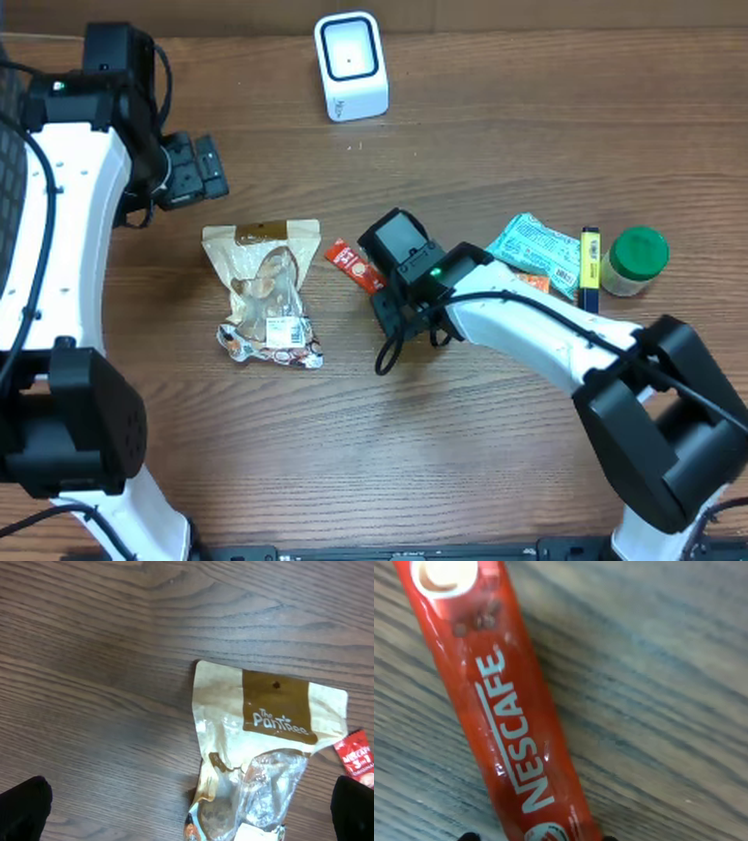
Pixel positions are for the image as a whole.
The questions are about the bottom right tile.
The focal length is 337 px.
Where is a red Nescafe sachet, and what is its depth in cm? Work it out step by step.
Location: (504, 720)
Edges: (463, 726), (549, 694)
Span in the image = √((549 - 463)² + (726 - 694)²) = 92 px
Physical span ≈ 2.6 cm
Distance = focal length · physical span / span in the image = 337 · 2.6 / 92 = 9.5 cm
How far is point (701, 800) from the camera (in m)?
0.110
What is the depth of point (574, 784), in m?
0.100
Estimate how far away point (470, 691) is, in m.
0.091
